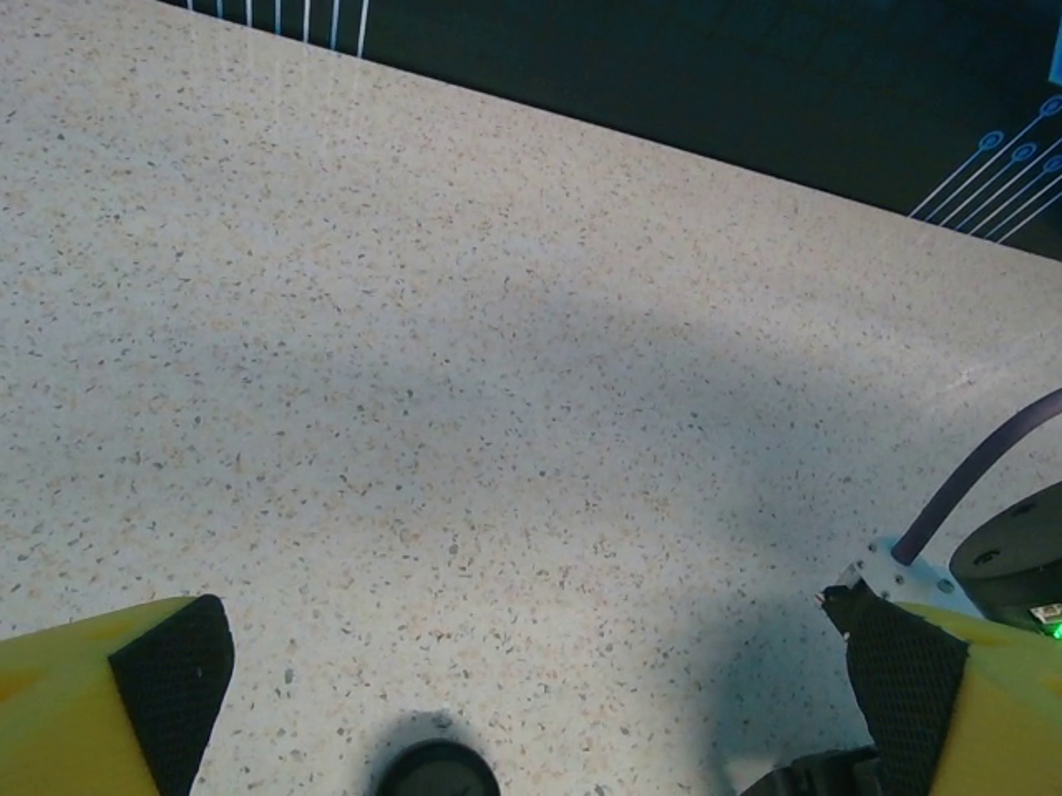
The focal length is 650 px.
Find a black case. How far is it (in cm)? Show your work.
Pixel: (435, 773)
Opposite edges: (389, 767), (488, 767)
Span in the image = 488 - 389 = 99 px
Physical span ≈ 3.7 cm
Distance = focal length * physical span / span in the image = 650 * 3.7 / 99 = 24.3 cm
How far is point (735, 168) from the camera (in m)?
0.541
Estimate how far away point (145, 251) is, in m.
0.325
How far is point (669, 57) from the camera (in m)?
0.466
